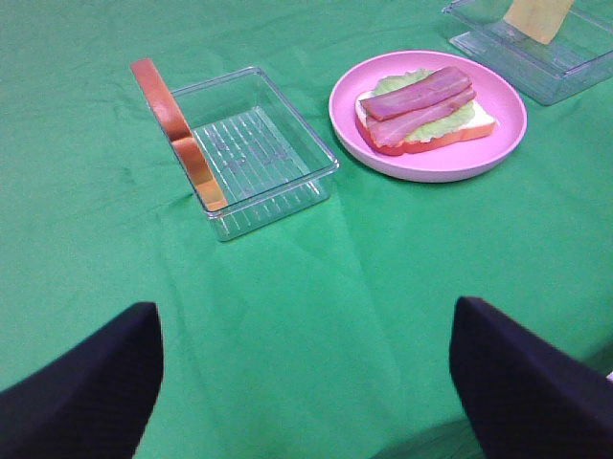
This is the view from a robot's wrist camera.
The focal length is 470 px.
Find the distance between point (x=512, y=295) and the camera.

I'd say 39.9cm.

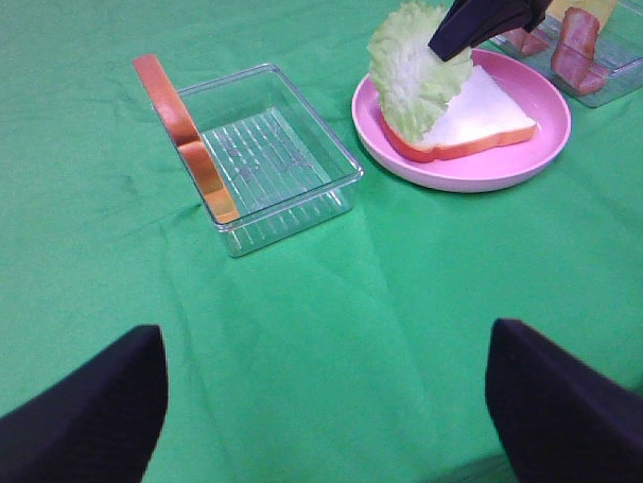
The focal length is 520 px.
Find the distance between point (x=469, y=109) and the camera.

I'd say 51.5cm.

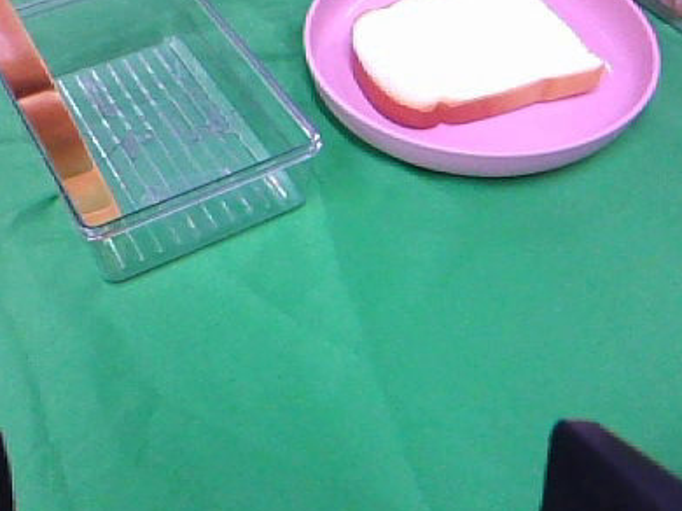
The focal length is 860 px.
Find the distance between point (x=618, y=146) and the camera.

I'd say 52.0cm.

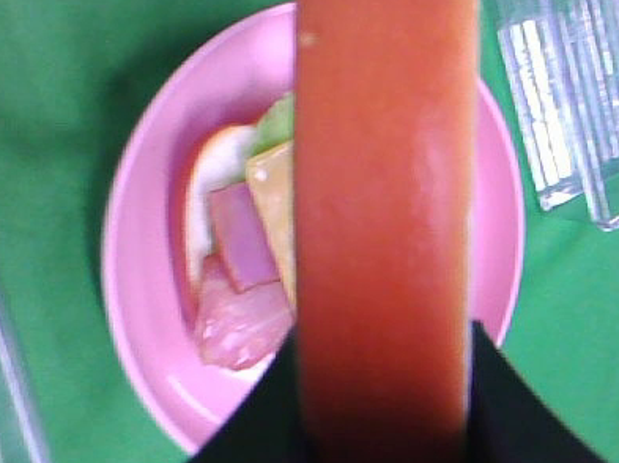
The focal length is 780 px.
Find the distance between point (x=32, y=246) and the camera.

I'd say 30.2cm.

